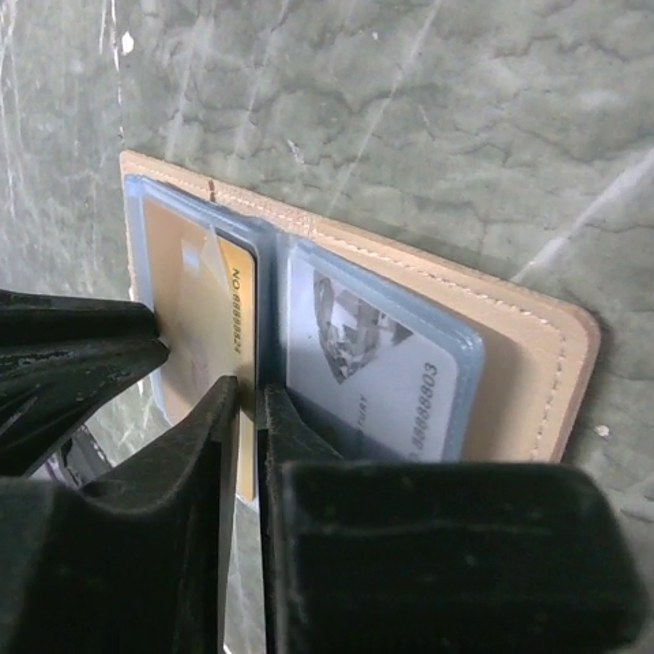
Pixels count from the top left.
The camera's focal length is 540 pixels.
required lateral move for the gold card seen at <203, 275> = left
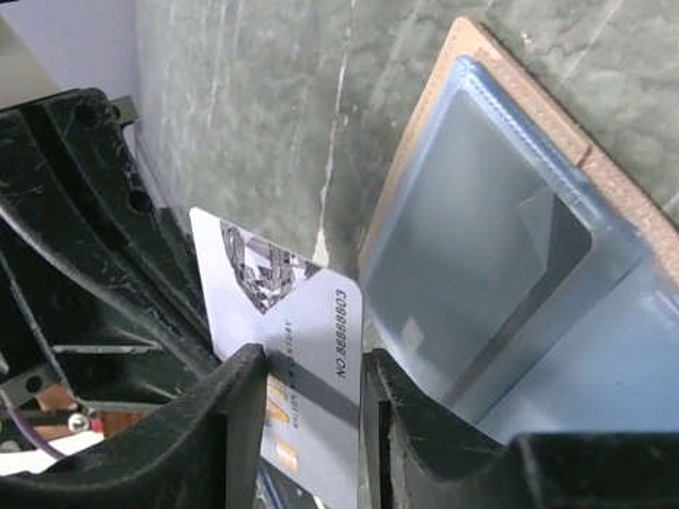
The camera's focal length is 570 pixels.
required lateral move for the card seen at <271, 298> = left
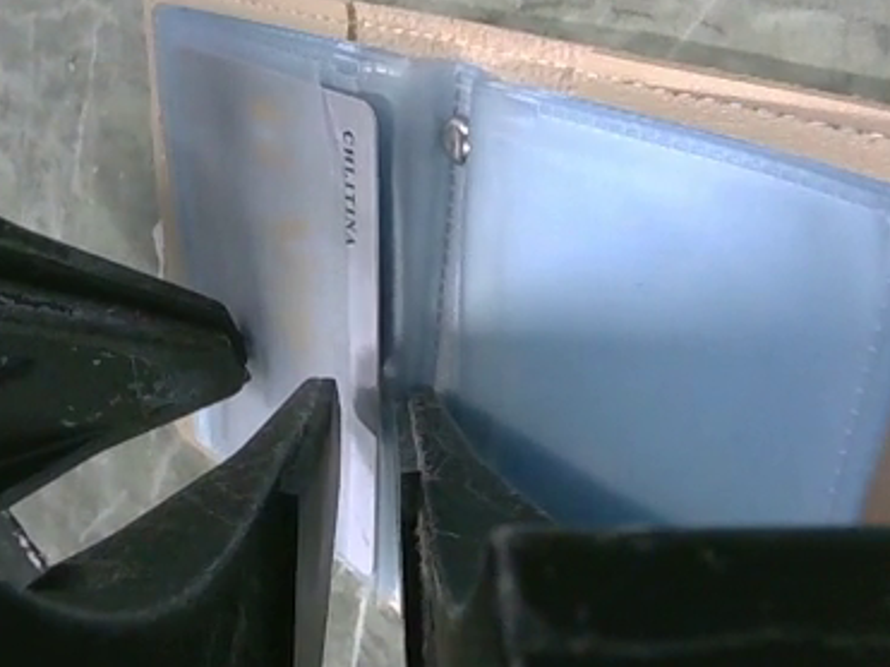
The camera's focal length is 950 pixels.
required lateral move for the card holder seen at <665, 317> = right
